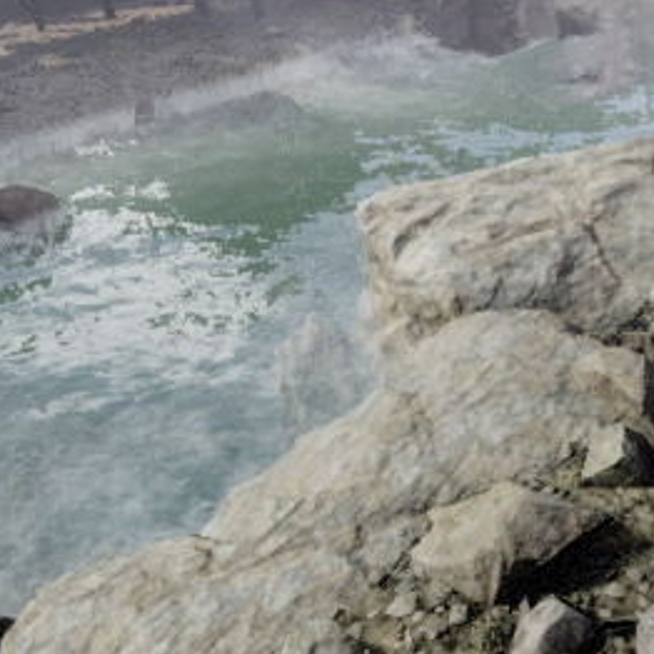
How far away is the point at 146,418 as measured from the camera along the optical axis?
50.6 ft

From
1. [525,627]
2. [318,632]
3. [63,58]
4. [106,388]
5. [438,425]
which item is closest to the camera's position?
[525,627]

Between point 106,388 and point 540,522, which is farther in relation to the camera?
point 106,388

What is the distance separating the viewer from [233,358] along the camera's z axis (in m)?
16.9

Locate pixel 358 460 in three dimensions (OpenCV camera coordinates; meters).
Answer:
(0.43, 1.47, 9.28)

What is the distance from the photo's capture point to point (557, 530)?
718cm

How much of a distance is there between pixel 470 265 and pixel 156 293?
922 centimetres

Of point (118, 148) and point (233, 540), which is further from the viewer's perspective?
point (118, 148)

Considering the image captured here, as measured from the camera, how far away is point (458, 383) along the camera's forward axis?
1006 cm

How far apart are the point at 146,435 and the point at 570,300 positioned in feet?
25.6

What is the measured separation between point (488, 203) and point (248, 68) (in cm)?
2236

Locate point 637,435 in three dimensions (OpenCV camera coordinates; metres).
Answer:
(3.42, 1.18, 8.40)

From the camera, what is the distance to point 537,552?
7.06 meters

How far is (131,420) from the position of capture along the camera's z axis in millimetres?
15315

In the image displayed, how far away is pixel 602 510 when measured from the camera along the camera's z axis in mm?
7849

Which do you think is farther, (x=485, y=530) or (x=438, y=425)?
(x=438, y=425)

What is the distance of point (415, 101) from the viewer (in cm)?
3109

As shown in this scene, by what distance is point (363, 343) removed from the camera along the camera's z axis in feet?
48.7

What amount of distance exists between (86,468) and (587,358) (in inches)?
335

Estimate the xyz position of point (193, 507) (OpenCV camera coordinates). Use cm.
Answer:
(-205, 291, 1419)

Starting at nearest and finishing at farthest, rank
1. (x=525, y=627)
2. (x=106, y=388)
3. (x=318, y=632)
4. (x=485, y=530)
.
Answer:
(x=525, y=627) < (x=318, y=632) < (x=485, y=530) < (x=106, y=388)

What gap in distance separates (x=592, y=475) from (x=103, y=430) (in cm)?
940

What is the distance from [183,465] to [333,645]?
323 inches
